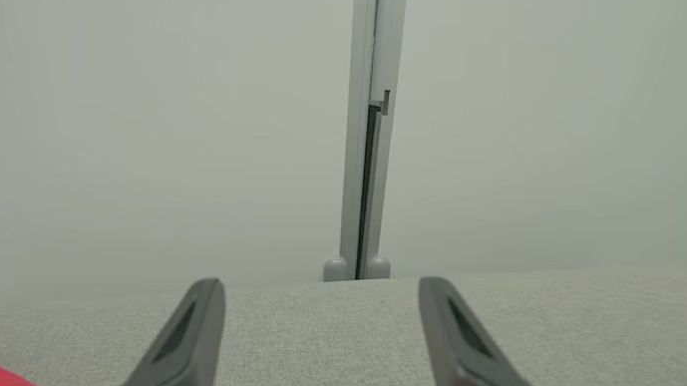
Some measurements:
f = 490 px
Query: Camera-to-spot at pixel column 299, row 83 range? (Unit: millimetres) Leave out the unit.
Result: 688
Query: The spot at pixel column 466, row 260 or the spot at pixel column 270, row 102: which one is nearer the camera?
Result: spot at pixel column 270, row 102
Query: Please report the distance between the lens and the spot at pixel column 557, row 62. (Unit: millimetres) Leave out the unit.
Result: 754
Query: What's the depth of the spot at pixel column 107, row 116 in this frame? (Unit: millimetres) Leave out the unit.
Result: 645
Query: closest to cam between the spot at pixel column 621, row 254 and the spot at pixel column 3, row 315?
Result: spot at pixel column 3, row 315
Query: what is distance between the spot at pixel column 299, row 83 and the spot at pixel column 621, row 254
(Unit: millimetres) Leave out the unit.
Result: 652
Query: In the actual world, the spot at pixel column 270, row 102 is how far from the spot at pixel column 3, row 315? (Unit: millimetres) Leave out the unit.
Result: 416
